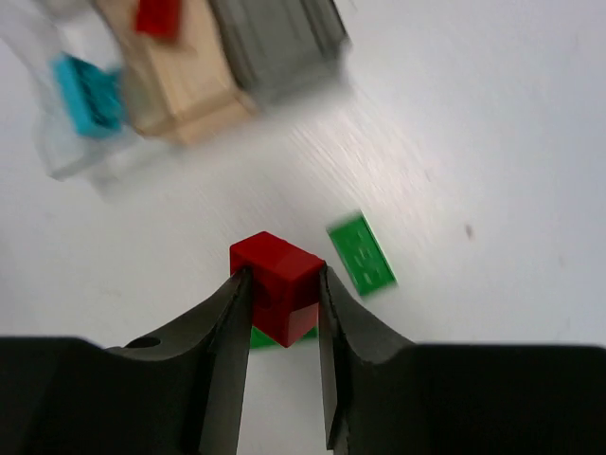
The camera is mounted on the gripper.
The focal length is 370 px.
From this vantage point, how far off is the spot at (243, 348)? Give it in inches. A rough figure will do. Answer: That's 4 in.
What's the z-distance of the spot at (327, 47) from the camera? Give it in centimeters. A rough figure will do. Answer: About 29 cm.
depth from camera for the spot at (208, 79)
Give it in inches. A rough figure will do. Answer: Its depth is about 12 in.
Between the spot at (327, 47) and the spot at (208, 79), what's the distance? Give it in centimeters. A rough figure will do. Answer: roughly 10 cm
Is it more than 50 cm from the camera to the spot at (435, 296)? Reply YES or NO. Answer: NO
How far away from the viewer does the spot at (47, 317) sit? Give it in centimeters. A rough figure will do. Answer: Close to 35 cm.
